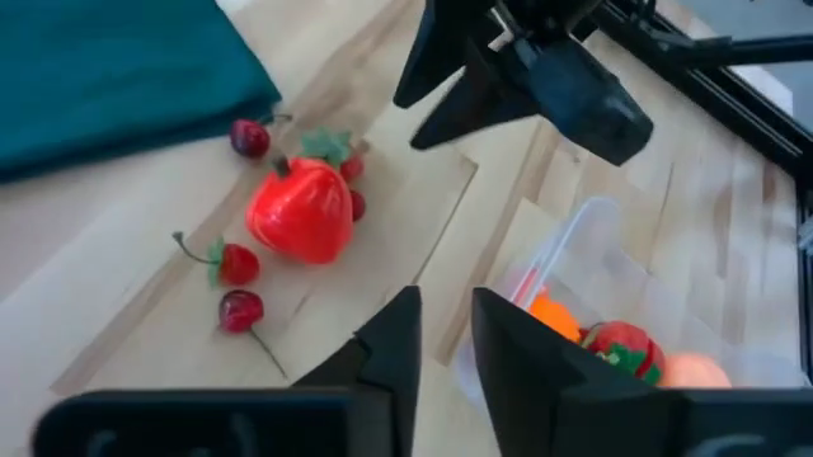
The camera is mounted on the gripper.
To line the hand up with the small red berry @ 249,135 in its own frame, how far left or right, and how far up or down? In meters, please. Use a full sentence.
In the gripper's own frame, pointing the fingers straight at the small red berry @ 249,135 calls for a shift of 0.110 meters left and 0.026 meters up.
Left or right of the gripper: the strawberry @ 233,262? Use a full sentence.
To center on the strawberry @ 233,262, the arm must translate left.
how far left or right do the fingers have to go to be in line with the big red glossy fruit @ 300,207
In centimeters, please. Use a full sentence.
The lateral shift required before the jaws line up with the big red glossy fruit @ 300,207 is 6.7 centimeters left.
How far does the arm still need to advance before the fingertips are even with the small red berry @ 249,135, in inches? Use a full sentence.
The approach depth from the fingertips to the small red berry @ 249,135 is about 6.3 inches.
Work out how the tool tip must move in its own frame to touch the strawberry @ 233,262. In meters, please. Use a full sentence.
In the end effector's own frame, reaching the strawberry @ 233,262 takes a move of 0.108 meters left, 0.037 meters down and 0.110 meters forward.
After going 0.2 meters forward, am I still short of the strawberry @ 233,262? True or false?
false
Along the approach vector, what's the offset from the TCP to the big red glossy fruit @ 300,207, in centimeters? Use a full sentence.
Looking down the gripper's axis, the fingertips are behind the big red glossy fruit @ 300,207 by 10.8 centimeters.
